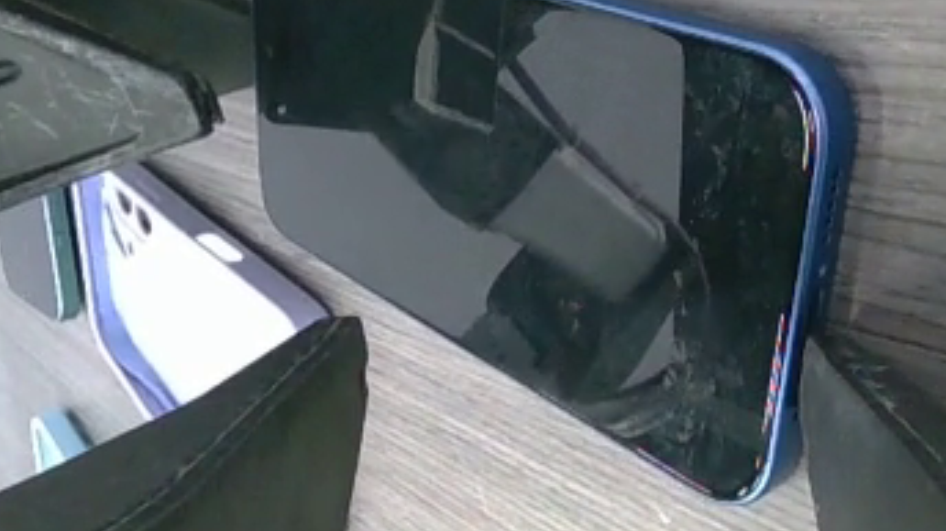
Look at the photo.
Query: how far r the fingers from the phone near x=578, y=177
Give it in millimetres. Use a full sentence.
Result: The distance separating the phone near x=578, y=177 from the fingertips is 34 millimetres.
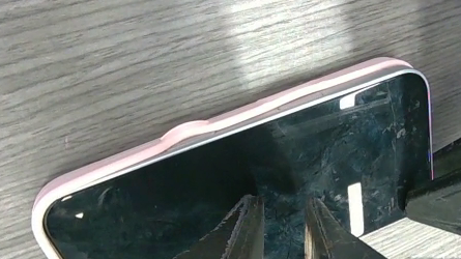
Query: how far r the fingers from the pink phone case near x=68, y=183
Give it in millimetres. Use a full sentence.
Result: The distance separating the pink phone case near x=68, y=183 from the fingertips is 71 millimetres.
